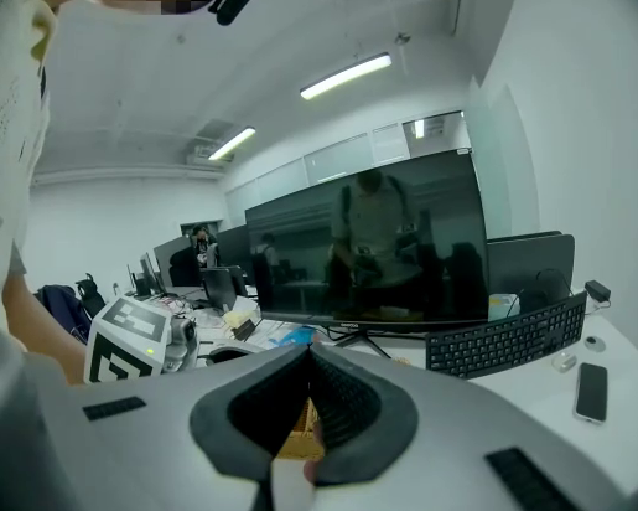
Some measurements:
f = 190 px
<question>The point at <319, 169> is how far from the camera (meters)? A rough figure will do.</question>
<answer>It's 2.83 meters away.</answer>
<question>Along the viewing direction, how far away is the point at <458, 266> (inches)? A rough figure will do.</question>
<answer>Estimated at 13 inches.</answer>
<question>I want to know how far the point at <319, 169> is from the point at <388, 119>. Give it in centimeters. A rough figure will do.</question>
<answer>Looks like 127 centimeters.</answer>
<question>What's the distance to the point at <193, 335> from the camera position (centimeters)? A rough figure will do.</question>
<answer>That's 16 centimeters.</answer>
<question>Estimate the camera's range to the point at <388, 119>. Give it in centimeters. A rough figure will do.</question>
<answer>It's roughly 217 centimeters from the lens.</answer>
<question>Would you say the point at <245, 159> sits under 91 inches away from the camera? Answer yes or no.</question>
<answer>No.</answer>
